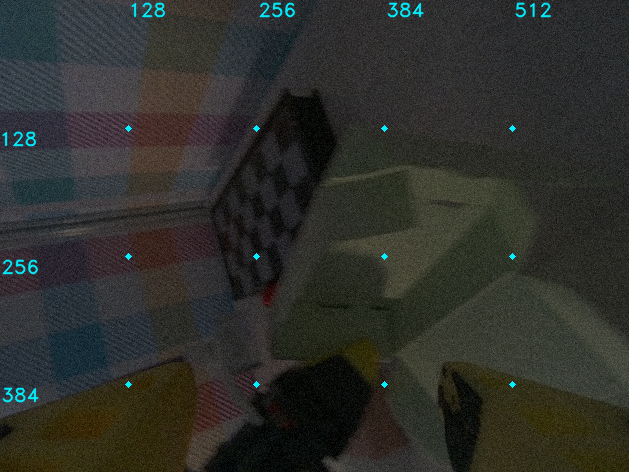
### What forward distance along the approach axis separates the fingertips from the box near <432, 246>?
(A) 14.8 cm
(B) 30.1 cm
A

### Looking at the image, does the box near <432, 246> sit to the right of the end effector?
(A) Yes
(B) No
A

